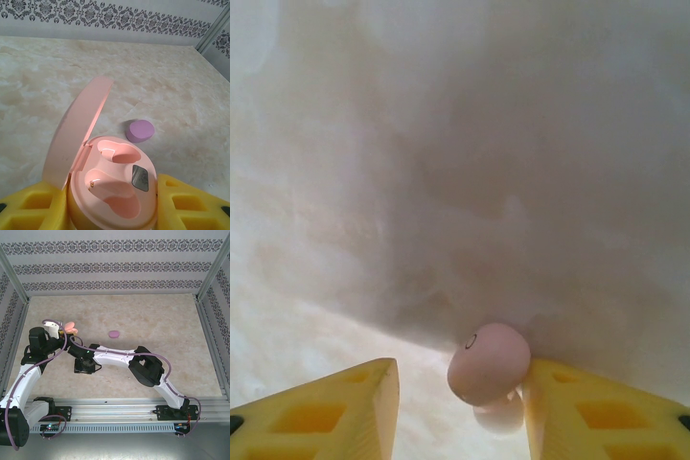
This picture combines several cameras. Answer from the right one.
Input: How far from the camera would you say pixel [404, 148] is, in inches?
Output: 3.2 inches.
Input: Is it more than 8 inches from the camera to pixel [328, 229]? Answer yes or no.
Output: No.
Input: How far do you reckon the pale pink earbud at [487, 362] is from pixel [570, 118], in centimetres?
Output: 5.4 centimetres.
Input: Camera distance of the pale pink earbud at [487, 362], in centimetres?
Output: 8.3 centimetres.
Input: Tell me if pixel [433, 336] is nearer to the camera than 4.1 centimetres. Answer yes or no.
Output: No.
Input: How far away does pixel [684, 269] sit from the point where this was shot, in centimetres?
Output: 7.1 centimetres.
